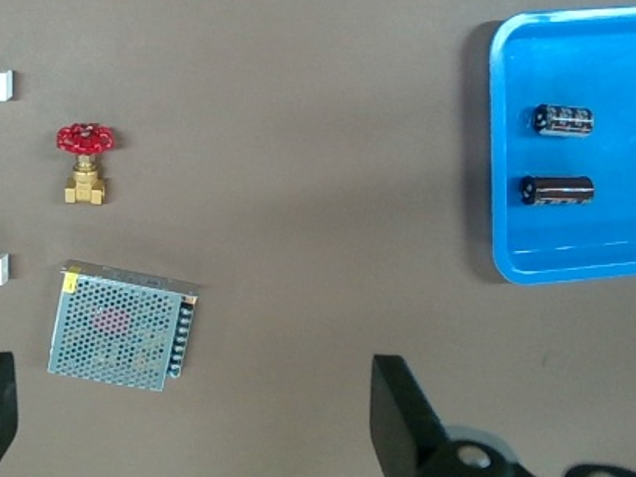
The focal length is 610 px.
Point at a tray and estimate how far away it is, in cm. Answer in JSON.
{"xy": [504, 153], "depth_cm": 57.2}
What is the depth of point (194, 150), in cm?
58.4
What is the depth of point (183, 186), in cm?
58.7
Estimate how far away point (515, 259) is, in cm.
60.3
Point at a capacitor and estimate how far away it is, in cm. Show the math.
Location: (557, 189)
Edges: (519, 190), (593, 190)
Span in pixels = 593 - 519 = 74 px
Actual span ≈ 6.8 cm
Depth = focal length * actual span / span in pixels = 610 * 6.8 / 74 = 56.1 cm
